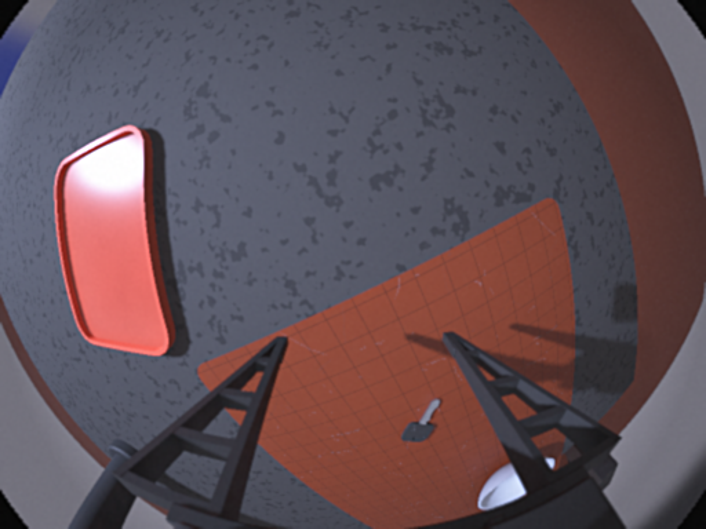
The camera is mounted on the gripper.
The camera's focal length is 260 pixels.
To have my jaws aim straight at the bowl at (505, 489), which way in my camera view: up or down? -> Shift down, then it points at the bowl at (505, 489).
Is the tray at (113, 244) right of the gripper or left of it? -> Pretty sure it's left.
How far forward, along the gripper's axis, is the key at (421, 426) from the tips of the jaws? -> Close to 0.040 m.
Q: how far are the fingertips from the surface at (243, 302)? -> 0.093 m.
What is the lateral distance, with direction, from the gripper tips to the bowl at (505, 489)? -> 0.216 m to the right, more or less.
